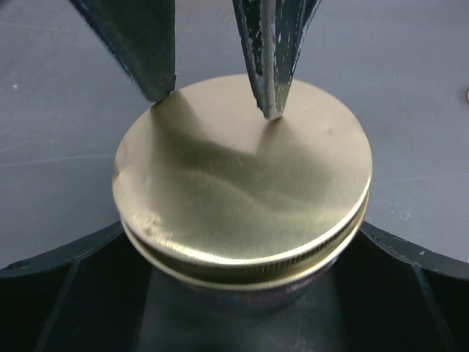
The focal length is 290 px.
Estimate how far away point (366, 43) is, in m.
0.233
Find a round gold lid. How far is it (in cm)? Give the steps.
Pixel: (218, 185)
Edges: (115, 170), (371, 170)
Size in pixels = 371 - 115 = 256 px
Actual size: about 7.7 cm
Depth = focal length * actual size / size in pixels = 290 * 7.7 / 256 = 8.7 cm
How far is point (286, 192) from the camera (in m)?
0.079
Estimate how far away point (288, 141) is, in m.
0.091
